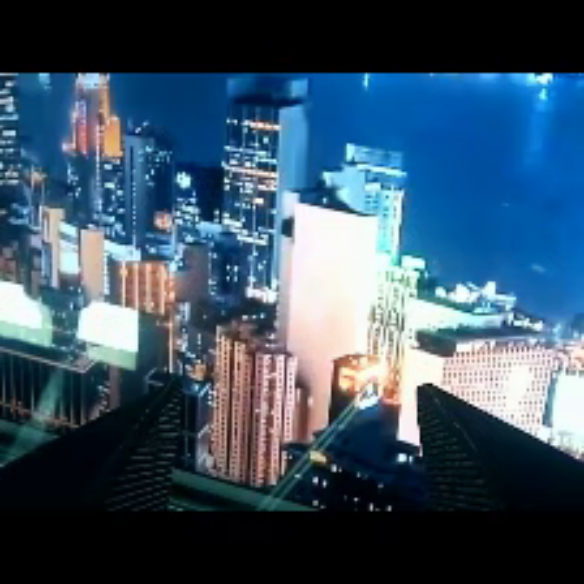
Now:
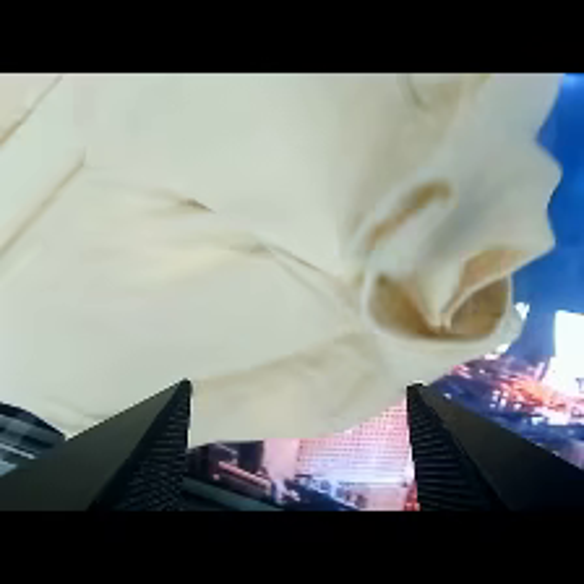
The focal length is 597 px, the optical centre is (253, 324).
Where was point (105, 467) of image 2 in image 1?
on the gripper
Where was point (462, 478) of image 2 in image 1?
on the gripper
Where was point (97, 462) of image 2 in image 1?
on the gripper
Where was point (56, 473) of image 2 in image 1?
on the gripper
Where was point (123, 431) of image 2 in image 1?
on the gripper
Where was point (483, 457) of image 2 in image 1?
on the gripper
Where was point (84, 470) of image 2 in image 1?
on the gripper
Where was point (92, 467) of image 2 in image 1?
on the gripper
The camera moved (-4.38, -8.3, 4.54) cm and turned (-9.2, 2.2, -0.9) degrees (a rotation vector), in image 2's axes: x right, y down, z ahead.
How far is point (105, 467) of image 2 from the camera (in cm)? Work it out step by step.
Match in image 1: it moves with the camera, so can't triangulate
Depth by eye: about 12.7 cm
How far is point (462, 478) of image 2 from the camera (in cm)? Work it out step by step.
Match in image 1: it moves with the camera, so can't triangulate
Depth by eye: about 14.4 cm
